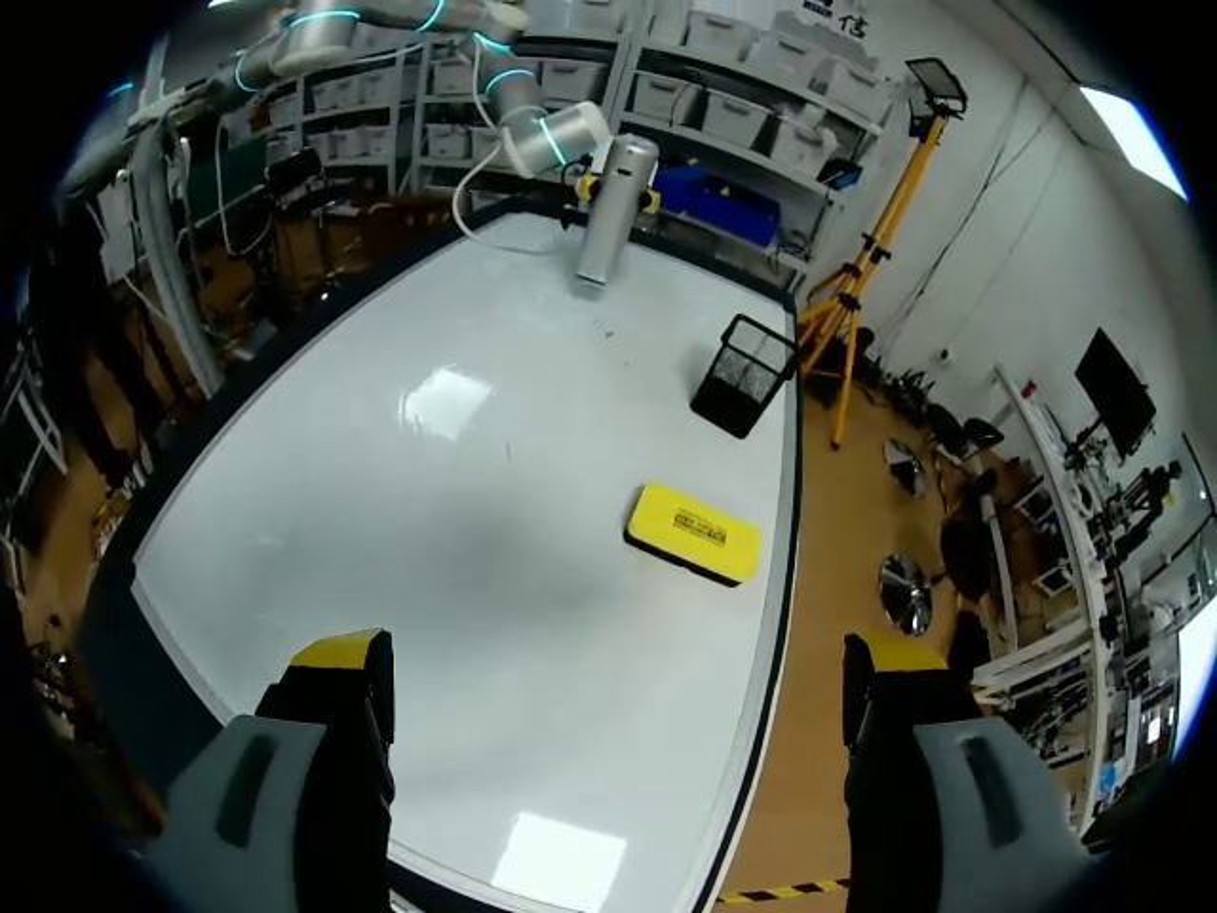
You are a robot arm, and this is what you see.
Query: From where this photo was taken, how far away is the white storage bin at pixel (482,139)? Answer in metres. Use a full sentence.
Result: The depth of the white storage bin at pixel (482,139) is 1.472 meters.
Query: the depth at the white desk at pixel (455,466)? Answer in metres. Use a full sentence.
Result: From the lens, the white desk at pixel (455,466) is about 0.326 meters away.
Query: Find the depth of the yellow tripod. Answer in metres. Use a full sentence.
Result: The range from the camera to the yellow tripod is 1.664 meters.
